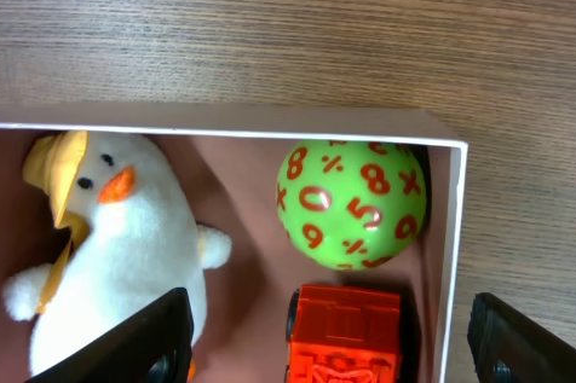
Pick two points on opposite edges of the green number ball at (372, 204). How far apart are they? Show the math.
Actual span ≈ 6.1 cm
Edges: (277, 204), (426, 204)
Apparent span = 426 − 277 = 149 px
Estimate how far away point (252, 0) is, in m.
0.196
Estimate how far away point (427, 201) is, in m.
0.169
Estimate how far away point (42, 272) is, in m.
0.173
